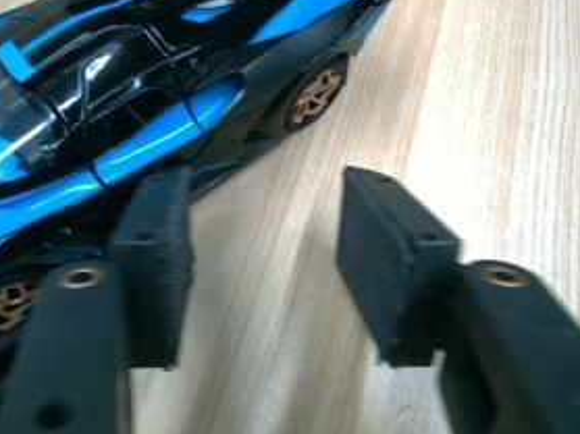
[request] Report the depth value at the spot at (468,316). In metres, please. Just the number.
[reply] 0.071
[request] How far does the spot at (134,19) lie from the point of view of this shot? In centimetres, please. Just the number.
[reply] 8.8
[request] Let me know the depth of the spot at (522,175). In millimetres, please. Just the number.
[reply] 134
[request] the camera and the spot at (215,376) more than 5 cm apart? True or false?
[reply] true
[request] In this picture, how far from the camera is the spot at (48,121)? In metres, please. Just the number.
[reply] 0.079
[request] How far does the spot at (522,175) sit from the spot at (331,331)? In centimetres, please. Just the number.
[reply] 7.3
